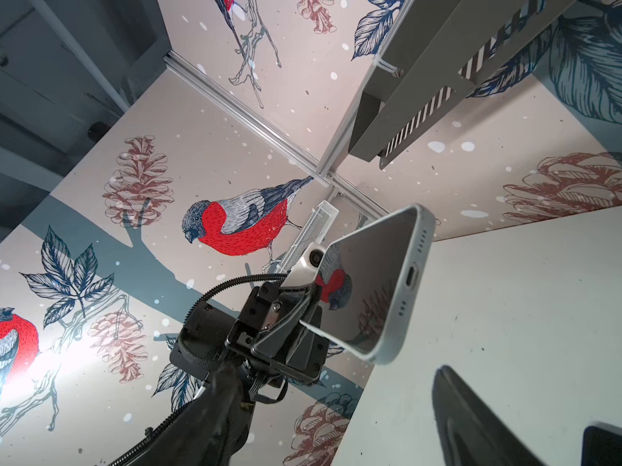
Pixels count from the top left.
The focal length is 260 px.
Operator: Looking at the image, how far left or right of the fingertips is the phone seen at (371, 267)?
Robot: right: 0.020m
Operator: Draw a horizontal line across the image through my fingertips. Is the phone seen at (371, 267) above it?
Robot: yes
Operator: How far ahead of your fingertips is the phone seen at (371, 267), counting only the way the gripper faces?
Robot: 0.059m
